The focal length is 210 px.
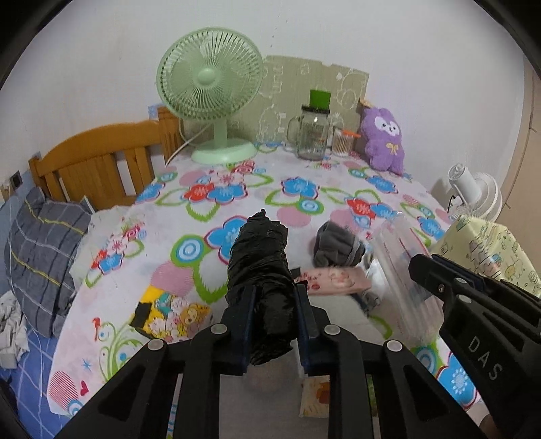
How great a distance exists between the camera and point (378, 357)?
61mm

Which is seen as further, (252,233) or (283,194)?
(283,194)

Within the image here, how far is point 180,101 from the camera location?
320 millimetres

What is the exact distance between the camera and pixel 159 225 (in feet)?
0.942

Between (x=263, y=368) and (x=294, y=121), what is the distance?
0.617m

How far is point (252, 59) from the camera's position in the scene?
0.289m

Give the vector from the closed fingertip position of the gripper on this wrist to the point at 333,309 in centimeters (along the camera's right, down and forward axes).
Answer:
(5.5, 3.2, 4.6)

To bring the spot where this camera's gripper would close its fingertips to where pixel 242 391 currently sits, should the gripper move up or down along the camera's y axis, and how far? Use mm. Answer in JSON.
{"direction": "down", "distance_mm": 96}

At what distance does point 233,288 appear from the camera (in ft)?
0.418

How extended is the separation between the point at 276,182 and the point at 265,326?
339 millimetres

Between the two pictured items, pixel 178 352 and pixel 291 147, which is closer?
pixel 178 352

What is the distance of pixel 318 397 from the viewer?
0.391 feet

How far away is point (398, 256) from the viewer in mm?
138

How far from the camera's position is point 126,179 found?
62.9 centimetres

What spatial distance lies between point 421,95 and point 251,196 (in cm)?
70.5

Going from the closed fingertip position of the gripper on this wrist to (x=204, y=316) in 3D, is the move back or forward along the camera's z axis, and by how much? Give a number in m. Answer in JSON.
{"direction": "forward", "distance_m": 0.037}

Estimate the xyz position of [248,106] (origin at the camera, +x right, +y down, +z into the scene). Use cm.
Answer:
(-7.4, -38.4, 52.7)

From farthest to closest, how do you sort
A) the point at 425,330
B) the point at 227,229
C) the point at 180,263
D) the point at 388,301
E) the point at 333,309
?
the point at 227,229 → the point at 180,263 → the point at 388,301 → the point at 333,309 → the point at 425,330

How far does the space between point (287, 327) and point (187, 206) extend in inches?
11.57

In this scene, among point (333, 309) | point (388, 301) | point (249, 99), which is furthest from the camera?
point (249, 99)

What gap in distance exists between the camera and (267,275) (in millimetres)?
123

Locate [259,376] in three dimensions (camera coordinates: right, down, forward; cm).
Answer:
(-1.1, 12.1, 15.1)

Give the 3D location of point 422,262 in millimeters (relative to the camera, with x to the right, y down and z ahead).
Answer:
(98, 17, 110)

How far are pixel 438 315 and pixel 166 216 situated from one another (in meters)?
0.363

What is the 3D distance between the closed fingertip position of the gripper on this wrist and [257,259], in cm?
2.2

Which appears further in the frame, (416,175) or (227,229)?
(416,175)

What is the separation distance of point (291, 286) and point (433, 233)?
36.3cm
